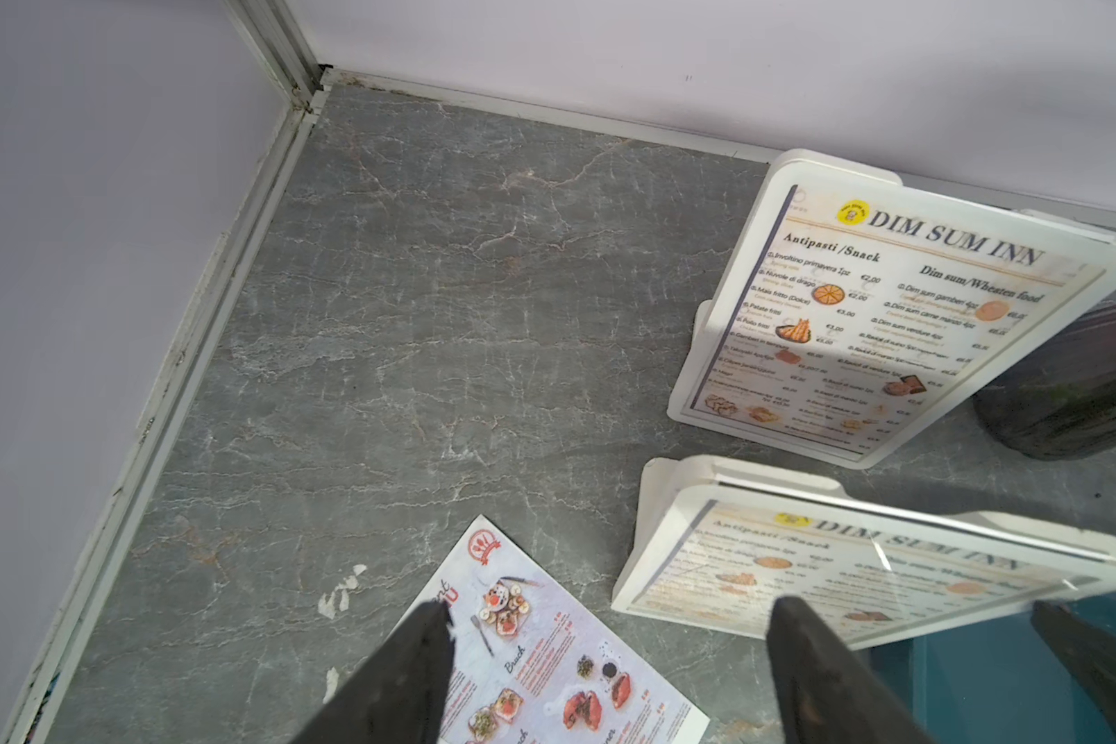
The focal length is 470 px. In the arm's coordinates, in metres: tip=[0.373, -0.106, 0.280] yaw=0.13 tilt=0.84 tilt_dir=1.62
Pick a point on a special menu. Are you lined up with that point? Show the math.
Special menu: pixel (550, 673)
Going straight down, the gripper lands at: (568, 578)
Gap right in the picture ≈ -0.010 m
Gap up in the picture ≈ -0.057 m
Picture right, in the arm's axes = (cos(yaw), sin(yaw)) = (cos(0.13), sin(0.13)) = (0.992, 0.130)
Picture up, in the arm's axes = (-sin(yaw), cos(yaw)) = (-0.130, 0.992)
Move = gap right * picture right + gap up * picture up = -0.010 * (0.992, 0.130) + (-0.057) * (-0.130, 0.992) = (-0.003, -0.058) m
Target = tip + move = (0.373, -0.106) + (-0.003, -0.058) = (0.370, -0.164) m
Distance to move = sqrt((-0.003)^2 + (-0.058)^2) = 0.058 m
Lined up (within 0.02 m)? 0.058 >= 0.02, so no
